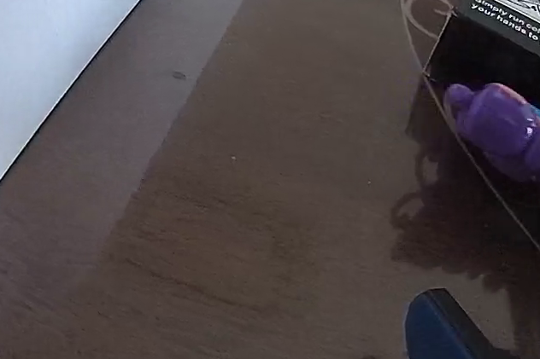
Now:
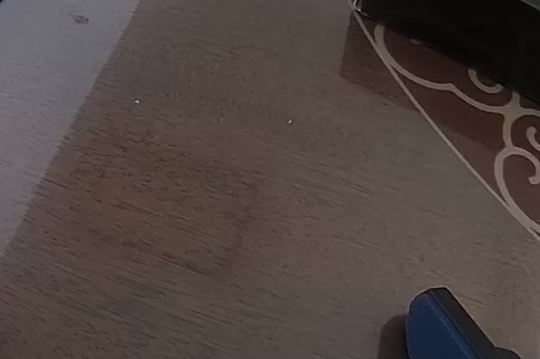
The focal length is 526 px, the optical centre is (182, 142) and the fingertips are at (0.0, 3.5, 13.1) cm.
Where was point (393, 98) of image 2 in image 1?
[455, 160]
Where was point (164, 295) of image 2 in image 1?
[220, 333]
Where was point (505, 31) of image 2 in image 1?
out of view
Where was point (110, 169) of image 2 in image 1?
[180, 212]
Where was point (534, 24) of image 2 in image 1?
out of view
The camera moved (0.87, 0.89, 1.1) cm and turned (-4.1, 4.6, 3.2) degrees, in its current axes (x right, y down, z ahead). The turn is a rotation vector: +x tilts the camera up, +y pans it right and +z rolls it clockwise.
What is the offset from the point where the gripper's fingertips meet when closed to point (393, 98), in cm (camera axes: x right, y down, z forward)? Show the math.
In image 1: (455, 160)
Lens distortion: too large to triangulate
Depth by eye: about 17.5 cm
Right of the camera: about 7.4 cm
Down from the camera: about -1.6 cm
Offset = (right, down, depth) - fingertips = (7.4, -1.6, 17.5) - (0.0, 3.5, 13.1) = (7.4, -5.1, 4.4) cm
Between the fingers? no
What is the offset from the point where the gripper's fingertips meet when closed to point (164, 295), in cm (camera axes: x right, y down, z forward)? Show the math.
In image 1: (220, 333)
Lens distortion: too large to triangulate
Depth by eye: about 13.6 cm
Right of the camera = (x - centre x) * depth / focal length = (164 - 182) * 13.6 / 526 = -0.5 cm
Down from the camera = (y - centre y) * depth / focal length = (295 - 142) * 13.6 / 526 = 4.0 cm
Offset = (right, down, depth) - fingertips = (-0.5, 4.0, 13.6) - (0.0, 3.5, 13.1) = (-0.5, 0.5, 0.5) cm
Between the fingers? yes
